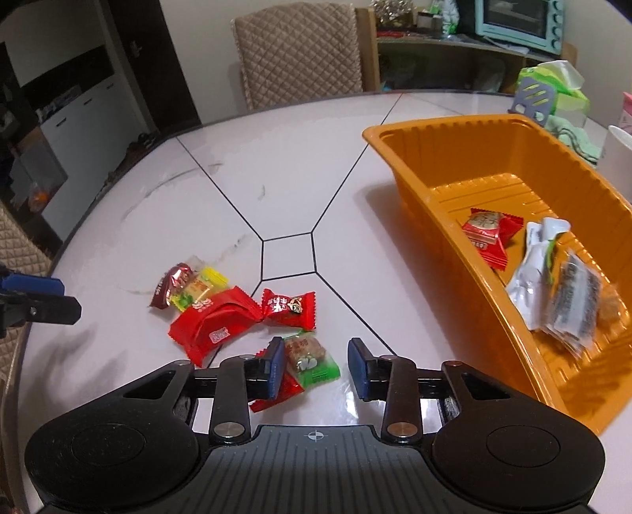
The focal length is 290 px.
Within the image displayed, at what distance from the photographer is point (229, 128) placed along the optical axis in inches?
17.82

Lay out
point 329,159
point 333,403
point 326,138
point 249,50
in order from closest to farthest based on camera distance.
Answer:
point 333,403, point 329,159, point 326,138, point 249,50

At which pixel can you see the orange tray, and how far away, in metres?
(426, 174), 0.264 metres

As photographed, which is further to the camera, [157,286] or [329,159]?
[329,159]

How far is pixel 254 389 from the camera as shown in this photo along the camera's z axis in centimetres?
9.2

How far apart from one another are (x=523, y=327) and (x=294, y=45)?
108.7 cm

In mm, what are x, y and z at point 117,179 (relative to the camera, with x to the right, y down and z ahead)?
(-364, -172, 434)

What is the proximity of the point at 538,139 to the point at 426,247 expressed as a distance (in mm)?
194

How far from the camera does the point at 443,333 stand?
18.8 centimetres

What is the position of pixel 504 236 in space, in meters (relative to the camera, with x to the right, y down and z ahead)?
(0.154, -0.030, 0.204)

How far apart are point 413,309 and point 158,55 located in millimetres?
3047

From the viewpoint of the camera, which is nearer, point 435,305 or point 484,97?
point 435,305

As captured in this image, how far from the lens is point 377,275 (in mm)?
225

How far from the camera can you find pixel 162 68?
6.543 ft

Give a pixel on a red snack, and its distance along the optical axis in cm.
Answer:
[487,233], 19.1 cm

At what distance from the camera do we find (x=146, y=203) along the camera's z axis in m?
0.353

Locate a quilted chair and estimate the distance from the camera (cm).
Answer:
(298, 51), 82.5 cm

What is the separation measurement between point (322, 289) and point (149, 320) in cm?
15.5

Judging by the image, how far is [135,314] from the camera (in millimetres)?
238

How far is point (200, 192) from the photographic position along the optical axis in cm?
33.9
